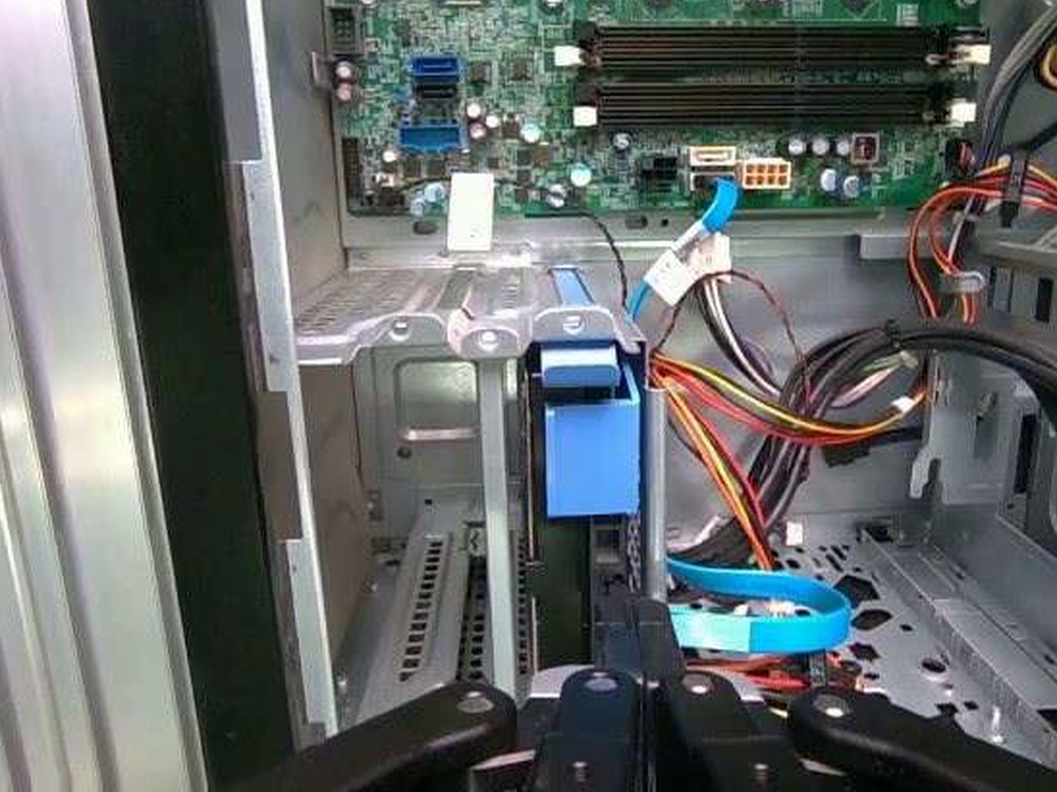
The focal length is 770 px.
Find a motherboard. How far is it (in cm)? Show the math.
Location: (610, 39)
Opposite edges: (330, 41), (984, 41)
Span in the image = 984 - 330 = 654 px
Actual span ~ 23.8 cm
Distance from the camera = focal length * actual span / span in the image = 770 * 23.8 / 654 = 28.0 cm
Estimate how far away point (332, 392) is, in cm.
28.4
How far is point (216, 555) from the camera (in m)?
0.151
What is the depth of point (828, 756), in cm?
9.8
